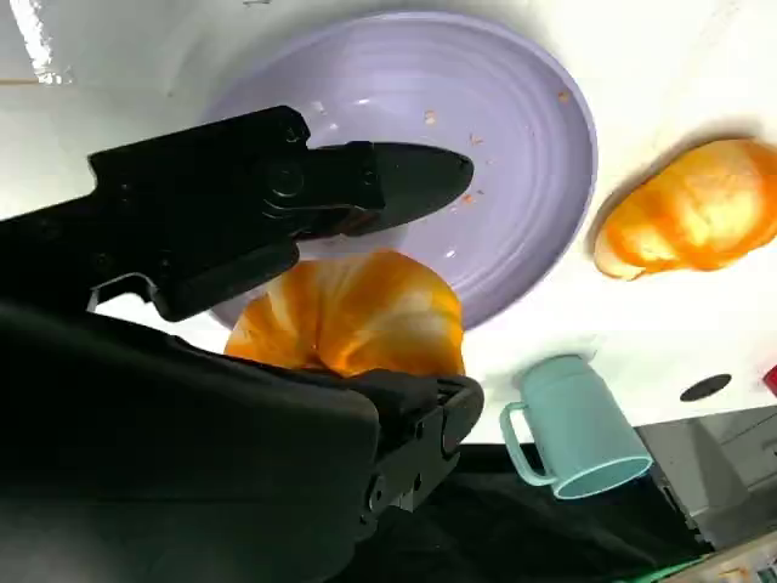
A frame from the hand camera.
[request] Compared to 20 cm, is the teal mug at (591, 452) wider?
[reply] no
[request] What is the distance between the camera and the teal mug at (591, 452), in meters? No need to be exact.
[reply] about 0.34 m
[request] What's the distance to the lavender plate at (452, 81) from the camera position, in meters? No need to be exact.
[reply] about 0.19 m
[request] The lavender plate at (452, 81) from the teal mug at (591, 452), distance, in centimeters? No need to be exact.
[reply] about 28 cm
